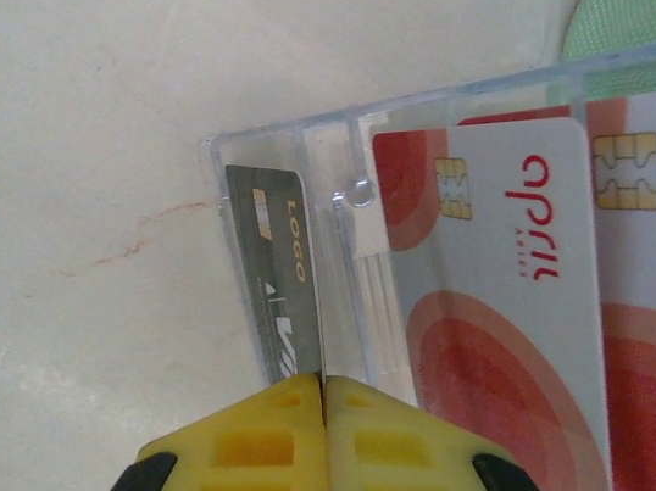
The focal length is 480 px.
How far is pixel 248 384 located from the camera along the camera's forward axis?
0.142 m

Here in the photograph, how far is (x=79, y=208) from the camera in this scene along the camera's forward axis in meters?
0.122

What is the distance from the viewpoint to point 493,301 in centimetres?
8.7

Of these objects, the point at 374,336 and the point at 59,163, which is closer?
the point at 59,163

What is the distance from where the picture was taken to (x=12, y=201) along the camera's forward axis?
0.119 meters

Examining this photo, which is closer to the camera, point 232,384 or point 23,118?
point 23,118

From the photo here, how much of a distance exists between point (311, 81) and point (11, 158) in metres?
0.078

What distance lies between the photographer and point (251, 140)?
0.125 metres

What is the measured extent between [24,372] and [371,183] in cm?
10.9

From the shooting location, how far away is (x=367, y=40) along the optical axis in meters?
0.124

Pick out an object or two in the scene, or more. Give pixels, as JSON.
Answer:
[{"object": "clear tray", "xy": [295, 127]}]

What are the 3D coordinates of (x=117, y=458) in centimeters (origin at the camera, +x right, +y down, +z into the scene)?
(-6.2, 6.3, 14.1)

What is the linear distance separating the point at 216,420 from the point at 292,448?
13 millimetres

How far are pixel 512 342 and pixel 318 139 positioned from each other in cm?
7.1

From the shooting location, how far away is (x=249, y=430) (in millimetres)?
72

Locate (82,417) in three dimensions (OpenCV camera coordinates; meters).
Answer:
(-0.070, 0.049, 0.136)

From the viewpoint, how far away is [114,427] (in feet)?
0.455

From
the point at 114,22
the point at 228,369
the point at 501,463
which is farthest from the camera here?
the point at 228,369
